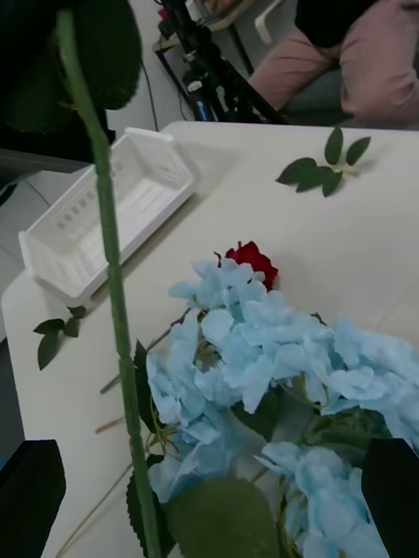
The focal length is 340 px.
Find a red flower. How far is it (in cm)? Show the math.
Location: (250, 253)
Endpoints: (237, 248), (275, 277)
Apparent size = √((275 - 237)² + (277 - 248)²) = 48 px
Real size ≈ 6.3 cm
Distance = focal length · real size / apparent size = 340 · 6.3 / 48 = 44.6 cm
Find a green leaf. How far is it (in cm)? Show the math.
Location: (220, 518)
Endpoints: (167, 518), (271, 518)
Apparent size = 271 - 167 = 104 px
Real size ≈ 9.1 cm
Distance = focal length · real size / apparent size = 340 · 9.1 / 104 = 29.8 cm
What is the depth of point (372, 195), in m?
0.453
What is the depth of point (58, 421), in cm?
52.9
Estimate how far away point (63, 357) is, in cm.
62.4
